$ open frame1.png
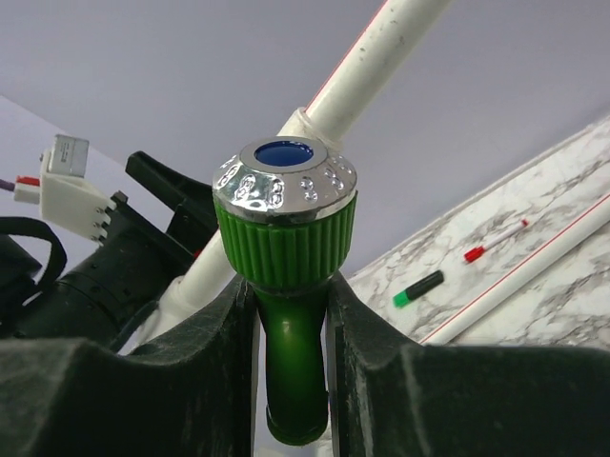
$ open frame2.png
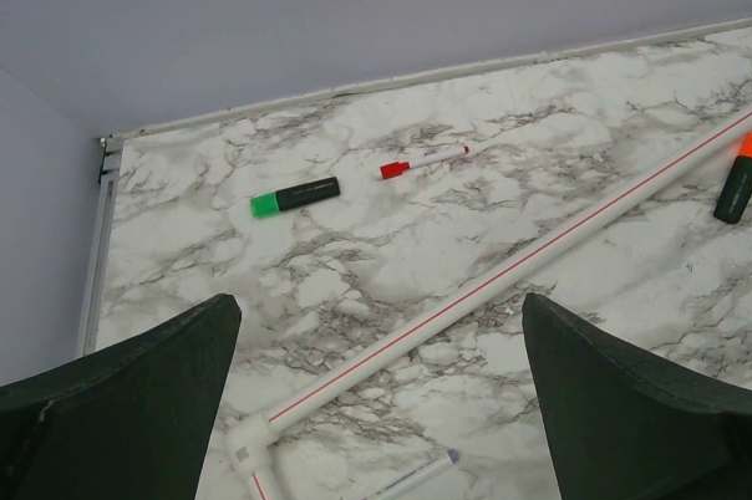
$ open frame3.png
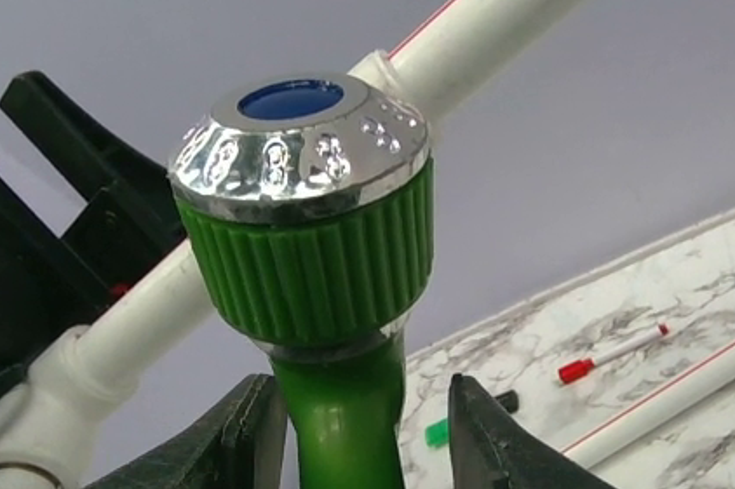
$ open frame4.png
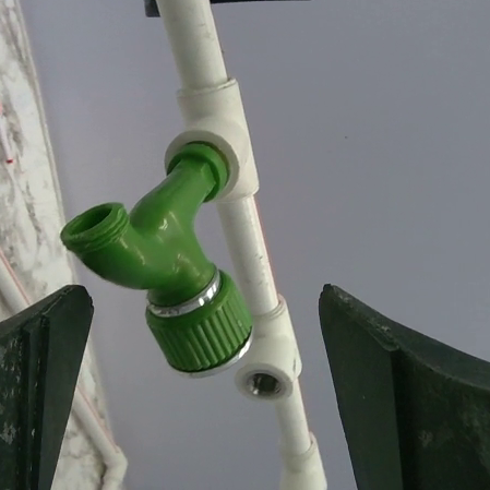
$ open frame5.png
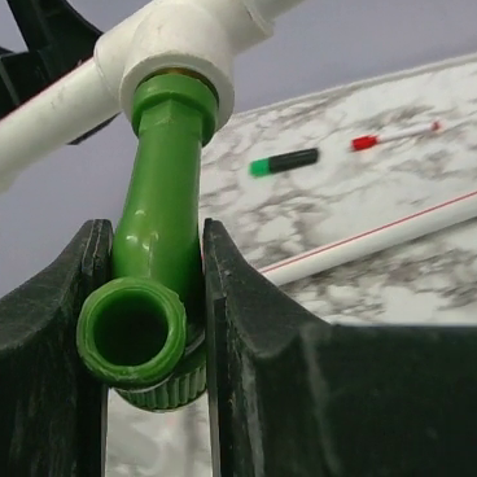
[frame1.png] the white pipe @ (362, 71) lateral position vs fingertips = Right by 0.032 metres
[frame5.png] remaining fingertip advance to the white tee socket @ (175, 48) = 0.046 metres
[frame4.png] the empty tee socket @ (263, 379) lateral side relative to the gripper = Right
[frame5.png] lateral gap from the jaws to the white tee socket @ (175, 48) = Right by 0.005 metres
